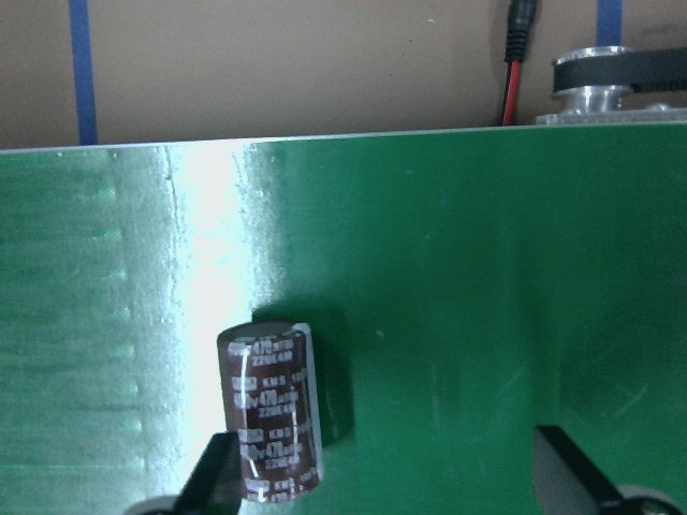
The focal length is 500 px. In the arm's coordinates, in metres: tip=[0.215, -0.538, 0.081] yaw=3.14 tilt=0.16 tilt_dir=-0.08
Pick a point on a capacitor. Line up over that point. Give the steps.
Capacitor: pixel (268, 413)
Spot straight below the gripper: (386, 425)
Error right in the image ≈ -0.035 m
Error up in the image ≈ 0.012 m
Image right, in the arm's axes = (cos(yaw), sin(yaw)) = (cos(3.14), sin(3.14)) = (-1.000, 0.002)
Image up, in the arm's axes = (-sin(yaw), cos(yaw)) = (-0.002, -1.000)
Move = error right × image right + error up × image up = -0.035 × (-1.000, 0.002) + 0.012 × (-0.002, -1.000) = (0.035, -0.012) m
New position = tip + move = (0.215, -0.538) + (0.035, -0.012) = (0.250, -0.550) m
Length of the move = √(0.035² + (-0.012)²) = 0.037 m
Already lined up (within 0.02 m)? 0.037 ≥ 0.02, so no
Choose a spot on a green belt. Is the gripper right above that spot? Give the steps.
Green belt: pixel (483, 268)
Spot straight below the gripper: (386, 425)
Error right in the image ≈ 0.032 m
Error up in the image ≈ 0.055 m
Image right, in the arm's axes = (cos(yaw), sin(yaw)) = (cos(3.14), sin(3.14)) = (-1.000, 0.002)
Image up, in the arm's axes = (-sin(yaw), cos(yaw)) = (-0.002, -1.000)
Move = error right × image right + error up × image up = 0.032 × (-1.000, 0.002) + 0.055 × (-0.002, -1.000) = (-0.032, -0.055) m
New position = tip + move = (0.215, -0.538) + (-0.032, -0.055) = (0.183, -0.593) m
Length of the move = √((-0.032)² + (-0.055)²) = 0.064 m
Lined up (within 0.02 m)? 0.064 ≥ 0.02, so no
